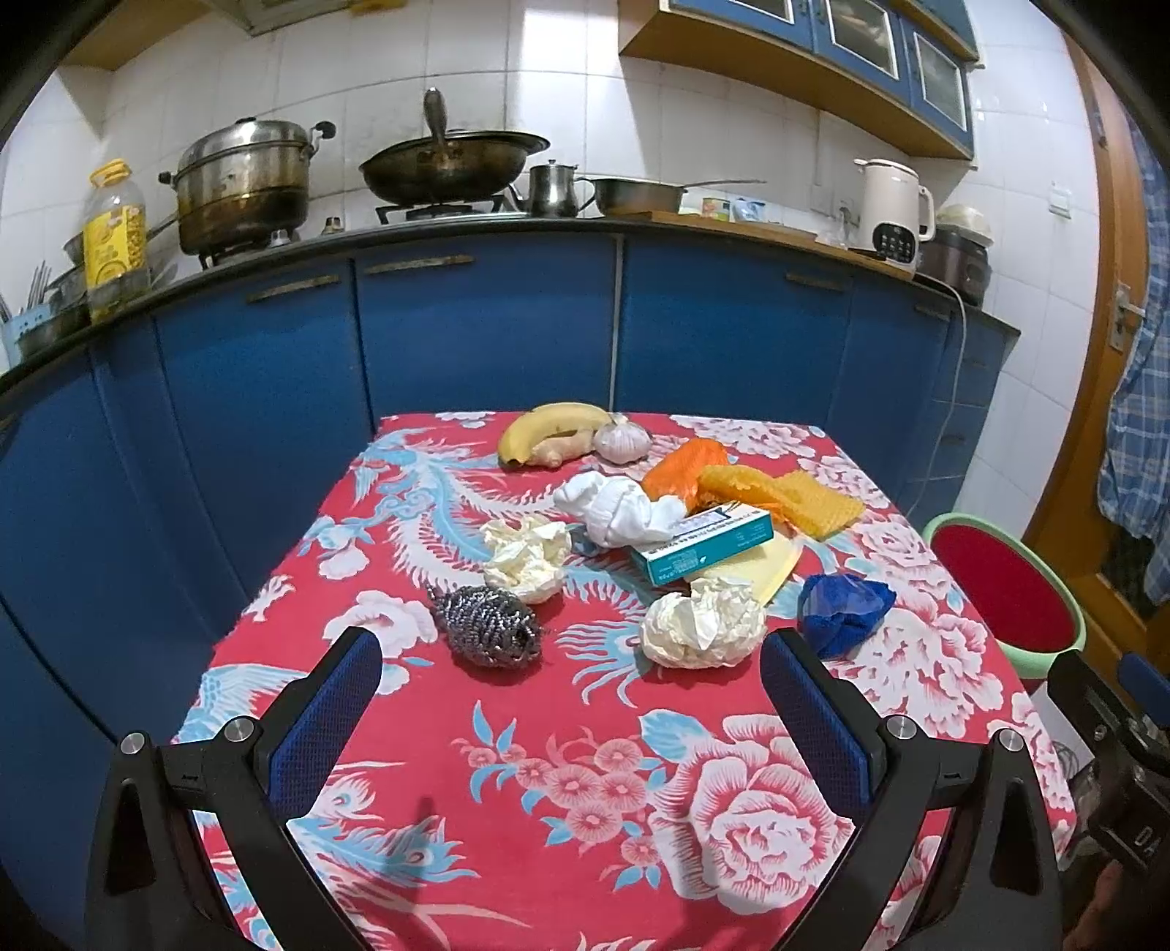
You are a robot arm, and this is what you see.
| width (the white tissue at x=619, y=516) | 4.8 centimeters |
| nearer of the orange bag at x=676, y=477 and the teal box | the teal box |
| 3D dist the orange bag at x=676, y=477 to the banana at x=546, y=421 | 16.2 centimeters |
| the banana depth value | 46.1 centimeters |
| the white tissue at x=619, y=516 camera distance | 28.3 centimeters |
